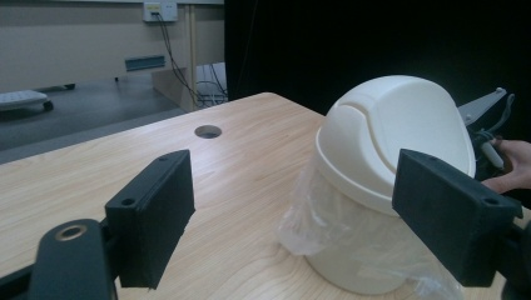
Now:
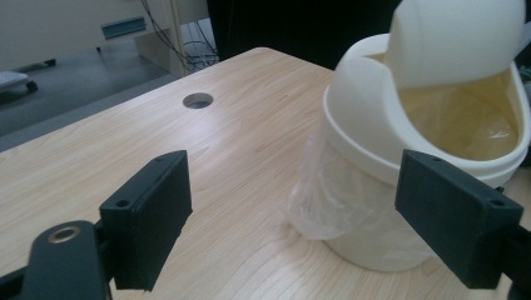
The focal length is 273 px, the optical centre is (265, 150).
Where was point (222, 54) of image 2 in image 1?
[231, 95]
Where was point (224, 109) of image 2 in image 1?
[231, 141]
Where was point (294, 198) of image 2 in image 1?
[286, 220]
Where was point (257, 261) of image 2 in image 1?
[247, 273]
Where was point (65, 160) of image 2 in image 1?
[85, 169]
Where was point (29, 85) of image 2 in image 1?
[46, 104]
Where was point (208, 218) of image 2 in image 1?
[207, 232]
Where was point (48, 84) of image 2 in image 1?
[63, 105]
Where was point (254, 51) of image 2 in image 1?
[262, 95]
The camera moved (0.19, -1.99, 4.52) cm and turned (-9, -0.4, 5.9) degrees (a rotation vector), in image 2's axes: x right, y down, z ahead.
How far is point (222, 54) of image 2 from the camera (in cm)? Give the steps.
Match in image 1: (231, 95)
Lens distortion: small
With the camera's turn undone = (231, 95) rotated by (9, 0.4, -5.9) degrees = (223, 53)
Disparity in x = 223 - 222 = 1 px, too small to triangulate
Depth ~ 157.1 cm
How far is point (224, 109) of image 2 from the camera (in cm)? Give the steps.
Match in image 1: (231, 141)
Lens distortion: small
With the camera's turn undone = (231, 141) rotated by (9, 0.4, -5.9) degrees = (229, 101)
Disparity in y = 101 - 109 = -8 px, too small to triangulate
Depth ~ 43.6 cm
